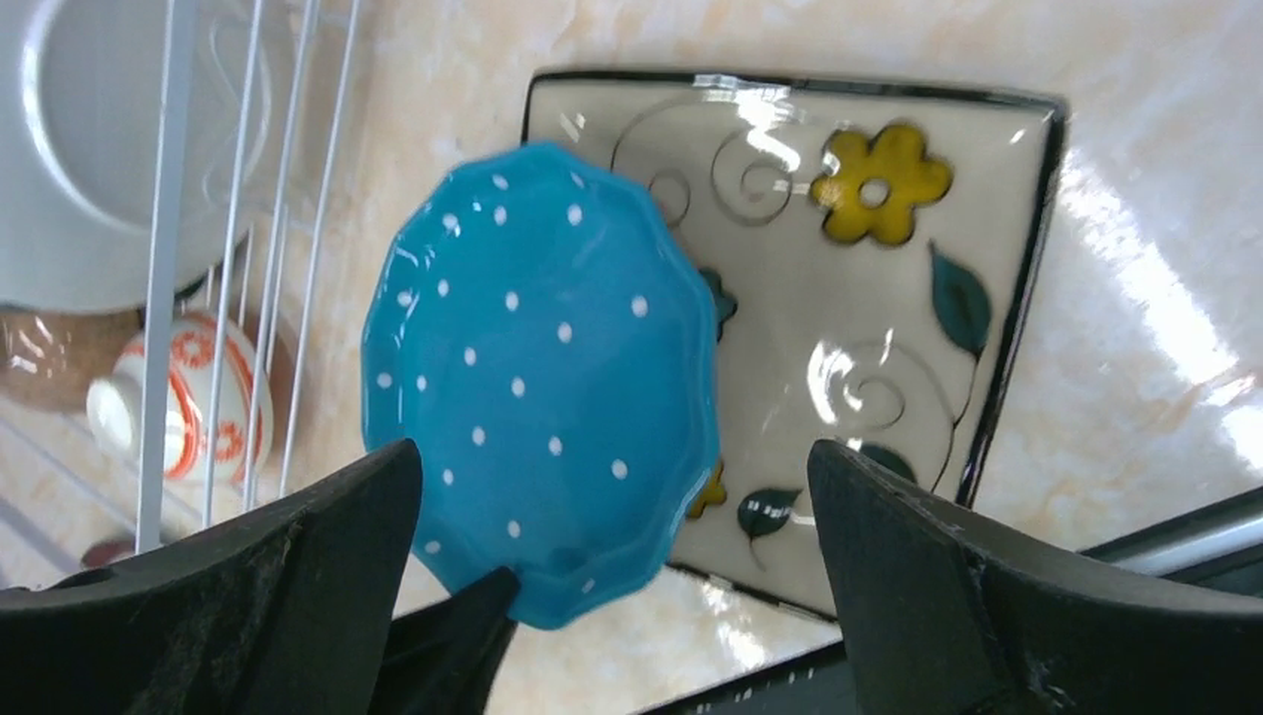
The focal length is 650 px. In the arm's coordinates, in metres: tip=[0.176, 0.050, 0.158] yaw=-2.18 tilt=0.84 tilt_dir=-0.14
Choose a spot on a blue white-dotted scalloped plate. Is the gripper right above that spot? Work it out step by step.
Blue white-dotted scalloped plate: pixel (541, 326)
Where the gripper would land: (768, 367)
Error right in the picture ≈ -0.090 m
Error up in the picture ≈ 0.017 m
Picture right, in the arm's axes = (cos(yaw), sin(yaw)) = (cos(-2.18), sin(-2.18)) = (-0.572, -0.820)
Picture up, in the arm's axes = (-sin(yaw), cos(yaw)) = (0.820, -0.572)
Move = error right × picture right + error up × picture up = -0.090 × (-0.572, -0.820) + 0.017 × (0.820, -0.572) = (0.065, 0.064) m
New position = tip + move = (0.176, 0.050) + (0.065, 0.064) = (0.241, 0.114) m
Distance to move = √(0.065² + 0.064²) = 0.091 m
Lined up (within 0.02 m)? 0.091 ≥ 0.02, so no
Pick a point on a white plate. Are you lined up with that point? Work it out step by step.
White plate: pixel (81, 45)
Where the gripper would land: (768, 367)
Error right in the picture ≈ -0.212 m
Error up in the picture ≈ 0.119 m
Picture right, in the arm's axes = (cos(yaw), sin(yaw)) = (cos(-2.18), sin(-2.18)) = (-0.572, -0.820)
Picture up, in the arm's axes = (-sin(yaw), cos(yaw)) = (0.820, -0.572)
Move = error right × picture right + error up × picture up = -0.212 × (-0.572, -0.820) + 0.119 × (0.820, -0.572) = (0.219, 0.106) m
New position = tip + move = (0.176, 0.050) + (0.219, 0.106) = (0.395, 0.156) m
Distance to move = √(0.219² + 0.106²) = 0.243 m
Lined up (within 0.02 m)? 0.243 ≥ 0.02, so no
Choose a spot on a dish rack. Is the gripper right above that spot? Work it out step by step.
Dish rack: pixel (270, 268)
Where the gripper would land: (768, 367)
Error right in the picture ≈ -0.317 m
Error up in the picture ≈ 0.041 m
Picture right, in the arm's axes = (cos(yaw), sin(yaw)) = (cos(-2.18), sin(-2.18)) = (-0.572, -0.820)
Picture up, in the arm's axes = (-sin(yaw), cos(yaw)) = (0.820, -0.572)
Move = error right × picture right + error up × picture up = -0.317 × (-0.572, -0.820) + 0.041 × (0.820, -0.572) = (0.215, 0.236) m
New position = tip + move = (0.176, 0.050) + (0.215, 0.236) = (0.391, 0.286) m
Distance to move = √(0.215² + 0.236²) = 0.319 m
Lined up (within 0.02 m)? 0.319 ≥ 0.02, so no
